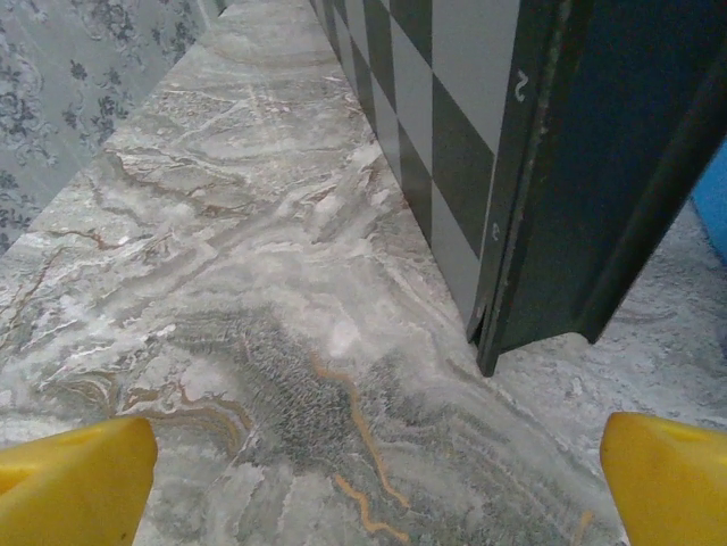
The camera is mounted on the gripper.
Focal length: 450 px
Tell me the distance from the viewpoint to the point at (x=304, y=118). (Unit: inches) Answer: 10.1 in or so.
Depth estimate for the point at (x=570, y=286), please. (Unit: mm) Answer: Estimated at 131 mm.
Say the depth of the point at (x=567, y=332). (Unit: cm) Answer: It's about 15.9 cm away.
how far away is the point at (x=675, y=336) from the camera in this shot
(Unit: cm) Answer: About 15.5 cm from the camera.
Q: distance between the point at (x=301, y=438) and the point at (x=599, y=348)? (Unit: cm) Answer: Best guess: 10.7 cm.
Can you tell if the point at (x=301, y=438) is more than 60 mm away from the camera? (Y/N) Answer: Y.
